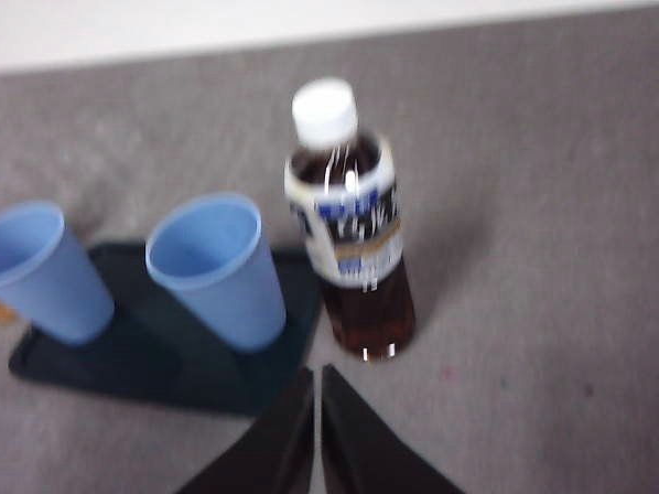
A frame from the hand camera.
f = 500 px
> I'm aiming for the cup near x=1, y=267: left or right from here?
left
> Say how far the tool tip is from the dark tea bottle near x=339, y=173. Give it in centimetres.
14.8 cm
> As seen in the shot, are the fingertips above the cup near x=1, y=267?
no
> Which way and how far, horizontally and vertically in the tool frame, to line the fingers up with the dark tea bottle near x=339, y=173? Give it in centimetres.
right by 1.2 cm, up by 2.4 cm
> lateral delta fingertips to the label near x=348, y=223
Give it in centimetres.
right by 1.7 cm
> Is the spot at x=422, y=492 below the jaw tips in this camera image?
yes
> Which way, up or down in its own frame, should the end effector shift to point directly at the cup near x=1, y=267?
down
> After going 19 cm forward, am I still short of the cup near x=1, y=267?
yes
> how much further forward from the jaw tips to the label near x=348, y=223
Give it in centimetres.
14.8 cm
